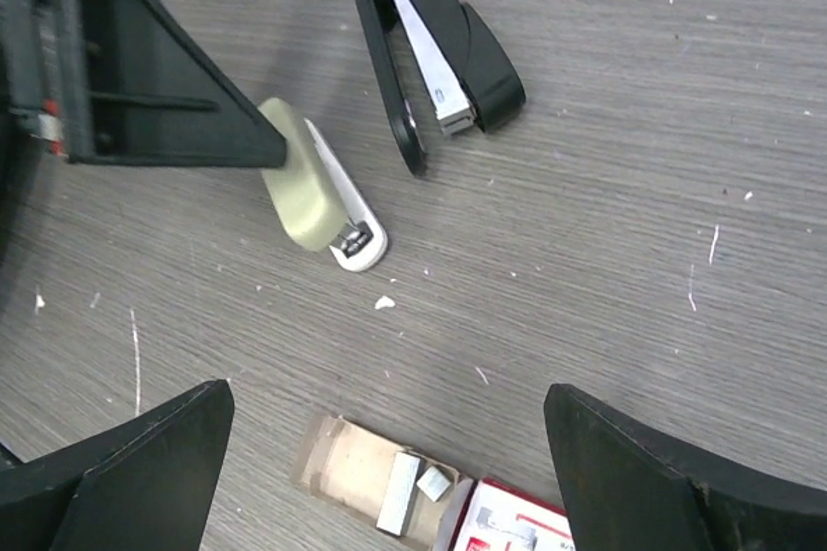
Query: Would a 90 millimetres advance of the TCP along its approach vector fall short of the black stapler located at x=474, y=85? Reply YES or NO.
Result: YES
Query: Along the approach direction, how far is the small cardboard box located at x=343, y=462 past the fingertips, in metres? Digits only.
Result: 0.043
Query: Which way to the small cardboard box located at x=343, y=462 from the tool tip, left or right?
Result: left
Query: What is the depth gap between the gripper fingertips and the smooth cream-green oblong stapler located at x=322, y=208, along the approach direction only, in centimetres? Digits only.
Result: 12.2
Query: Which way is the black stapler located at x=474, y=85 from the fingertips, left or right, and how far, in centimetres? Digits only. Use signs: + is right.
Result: 4.1
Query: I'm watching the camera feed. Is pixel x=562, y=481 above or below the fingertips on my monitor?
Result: below
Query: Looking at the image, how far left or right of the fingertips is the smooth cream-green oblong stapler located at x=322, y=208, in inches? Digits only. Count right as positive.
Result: -1.2
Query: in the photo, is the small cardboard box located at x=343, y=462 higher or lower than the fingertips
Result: lower
